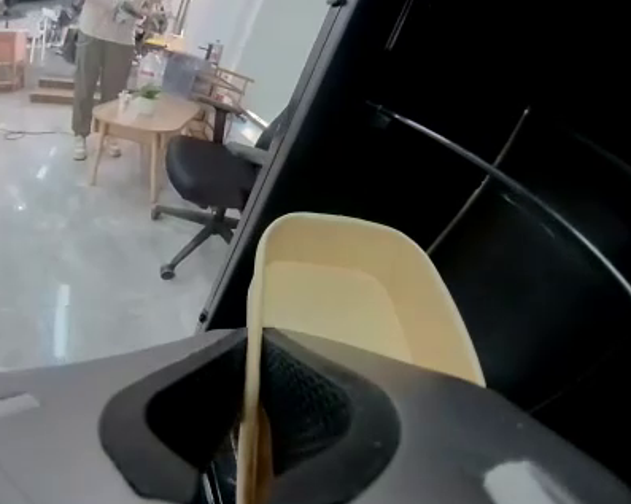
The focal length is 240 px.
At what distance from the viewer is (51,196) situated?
0.762m

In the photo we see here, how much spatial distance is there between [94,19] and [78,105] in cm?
56.3

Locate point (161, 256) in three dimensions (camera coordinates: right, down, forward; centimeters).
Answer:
(-67.8, 4.0, 93.9)

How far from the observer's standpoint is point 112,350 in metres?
0.597

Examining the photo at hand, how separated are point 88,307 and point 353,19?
1.029 metres

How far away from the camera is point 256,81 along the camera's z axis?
5.665ft

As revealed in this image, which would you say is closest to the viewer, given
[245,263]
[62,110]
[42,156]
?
[245,263]

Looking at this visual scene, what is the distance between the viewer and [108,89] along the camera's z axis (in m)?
0.970

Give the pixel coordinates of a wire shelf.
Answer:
(563,223)

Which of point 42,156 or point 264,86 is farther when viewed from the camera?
point 264,86

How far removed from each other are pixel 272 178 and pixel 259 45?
230.0cm

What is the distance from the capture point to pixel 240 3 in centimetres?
144.5

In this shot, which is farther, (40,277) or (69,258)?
(69,258)

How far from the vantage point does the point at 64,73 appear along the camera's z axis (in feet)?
4.915

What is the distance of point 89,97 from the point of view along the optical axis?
899 millimetres

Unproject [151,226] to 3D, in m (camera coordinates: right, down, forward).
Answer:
(-0.809, -0.108, 1.023)

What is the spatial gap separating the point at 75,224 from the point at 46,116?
5.556ft

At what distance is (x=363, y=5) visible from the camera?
128 millimetres
